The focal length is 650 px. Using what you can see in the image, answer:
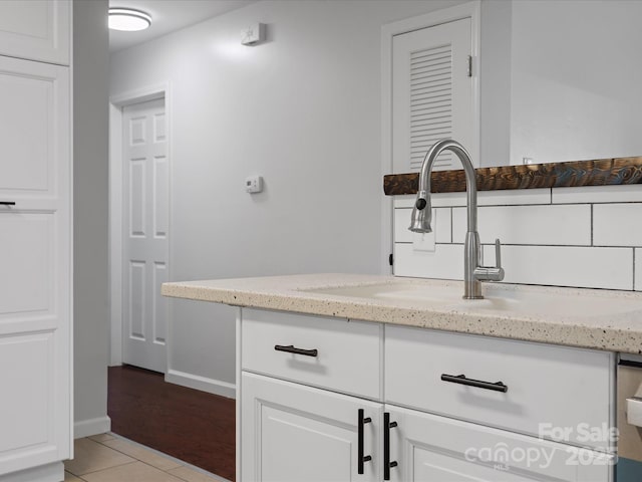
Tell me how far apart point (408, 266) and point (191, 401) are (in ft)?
9.31

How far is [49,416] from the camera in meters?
2.58

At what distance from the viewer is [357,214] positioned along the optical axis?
3.58m

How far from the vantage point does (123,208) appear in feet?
17.9

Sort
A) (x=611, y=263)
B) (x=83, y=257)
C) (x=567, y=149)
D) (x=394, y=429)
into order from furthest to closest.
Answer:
(x=83, y=257) → (x=567, y=149) → (x=611, y=263) → (x=394, y=429)

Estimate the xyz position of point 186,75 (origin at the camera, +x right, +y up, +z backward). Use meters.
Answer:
(-0.98, 1.20, -4.73)

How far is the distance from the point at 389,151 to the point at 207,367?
82.9 inches

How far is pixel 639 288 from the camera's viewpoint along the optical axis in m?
1.39

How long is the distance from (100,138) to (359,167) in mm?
1374

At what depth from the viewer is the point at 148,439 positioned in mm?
3354

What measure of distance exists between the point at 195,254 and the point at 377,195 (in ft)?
5.71

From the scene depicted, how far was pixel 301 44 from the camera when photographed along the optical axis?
390 centimetres

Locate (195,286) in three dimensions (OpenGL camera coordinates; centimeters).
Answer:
(-30, -11, -156)

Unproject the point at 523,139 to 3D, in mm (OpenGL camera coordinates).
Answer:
(654, 329, -2104)

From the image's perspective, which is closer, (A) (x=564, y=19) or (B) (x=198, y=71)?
(A) (x=564, y=19)

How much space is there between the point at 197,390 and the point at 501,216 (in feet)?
11.2

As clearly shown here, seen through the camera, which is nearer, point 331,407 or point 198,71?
point 331,407

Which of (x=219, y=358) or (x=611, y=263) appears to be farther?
(x=219, y=358)

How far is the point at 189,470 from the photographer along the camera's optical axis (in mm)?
2895

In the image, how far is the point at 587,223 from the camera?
1460mm

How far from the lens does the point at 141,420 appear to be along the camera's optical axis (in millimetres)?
3727

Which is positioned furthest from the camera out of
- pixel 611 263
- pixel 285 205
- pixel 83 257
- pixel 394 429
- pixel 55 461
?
pixel 285 205

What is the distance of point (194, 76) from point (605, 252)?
3771mm
